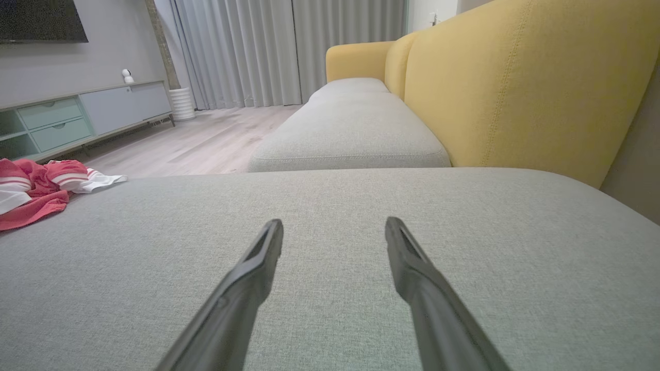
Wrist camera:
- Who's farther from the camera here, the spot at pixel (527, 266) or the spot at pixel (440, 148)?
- The spot at pixel (440, 148).
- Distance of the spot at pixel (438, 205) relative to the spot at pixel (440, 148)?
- ~41.3 centimetres.
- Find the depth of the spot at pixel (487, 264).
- ~23.7 centimetres.
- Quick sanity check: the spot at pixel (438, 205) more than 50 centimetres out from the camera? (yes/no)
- No.
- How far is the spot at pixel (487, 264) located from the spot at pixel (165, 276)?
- ~30.9 centimetres.
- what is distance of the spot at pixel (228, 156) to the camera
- ~179.2 centimetres.
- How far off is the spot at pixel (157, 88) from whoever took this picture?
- ~262.7 centimetres.
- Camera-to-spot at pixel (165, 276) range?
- ~24.6 centimetres.
